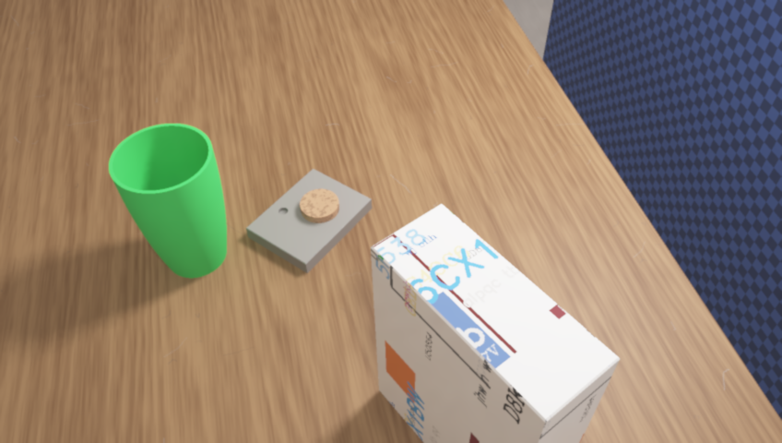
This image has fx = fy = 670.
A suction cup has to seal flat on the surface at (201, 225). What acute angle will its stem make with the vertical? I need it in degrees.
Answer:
85
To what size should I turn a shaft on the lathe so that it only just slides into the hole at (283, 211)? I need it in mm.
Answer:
7
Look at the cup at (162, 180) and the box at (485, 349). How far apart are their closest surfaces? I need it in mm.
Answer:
136
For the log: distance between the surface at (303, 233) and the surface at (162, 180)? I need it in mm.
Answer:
100
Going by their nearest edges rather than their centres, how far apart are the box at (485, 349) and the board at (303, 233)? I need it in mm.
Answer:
100
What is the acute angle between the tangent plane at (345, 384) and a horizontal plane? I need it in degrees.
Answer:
0
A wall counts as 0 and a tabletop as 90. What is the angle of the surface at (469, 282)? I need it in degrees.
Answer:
90
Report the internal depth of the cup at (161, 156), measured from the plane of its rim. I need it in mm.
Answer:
87
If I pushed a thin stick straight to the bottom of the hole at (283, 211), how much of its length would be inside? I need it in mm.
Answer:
3
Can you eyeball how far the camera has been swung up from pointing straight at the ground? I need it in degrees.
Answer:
41
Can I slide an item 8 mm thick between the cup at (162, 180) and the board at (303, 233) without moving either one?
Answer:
yep
